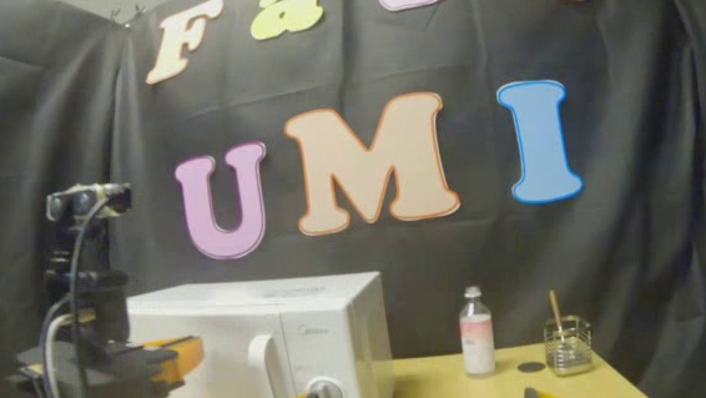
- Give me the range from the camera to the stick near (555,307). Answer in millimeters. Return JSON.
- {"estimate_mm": 691}
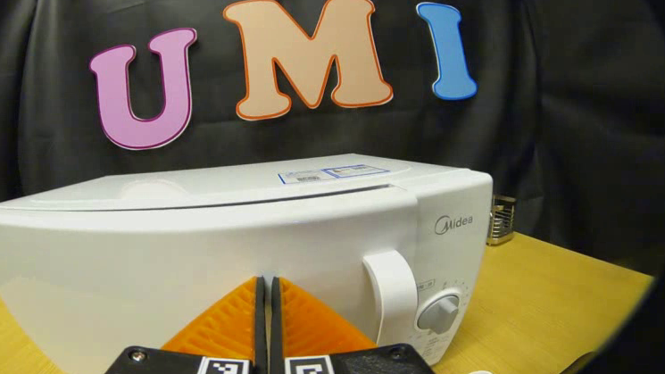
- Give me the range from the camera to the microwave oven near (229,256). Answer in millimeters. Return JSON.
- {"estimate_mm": 144}
